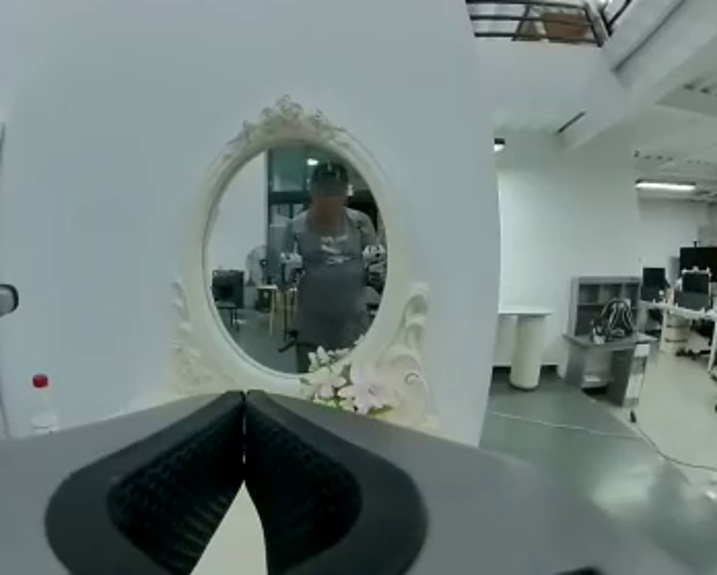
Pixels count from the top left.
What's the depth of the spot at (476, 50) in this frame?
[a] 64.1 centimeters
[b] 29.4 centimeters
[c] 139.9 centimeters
[a] 64.1 centimeters
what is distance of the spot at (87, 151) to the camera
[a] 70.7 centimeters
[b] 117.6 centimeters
[a] 70.7 centimeters
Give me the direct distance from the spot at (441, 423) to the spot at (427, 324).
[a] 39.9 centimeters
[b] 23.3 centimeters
[b] 23.3 centimeters
